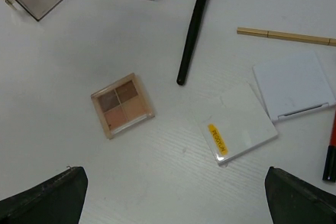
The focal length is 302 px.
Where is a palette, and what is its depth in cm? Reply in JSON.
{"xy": [123, 105], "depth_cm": 39.2}
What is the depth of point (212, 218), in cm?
33.4
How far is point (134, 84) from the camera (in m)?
0.396
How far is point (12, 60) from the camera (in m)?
0.462
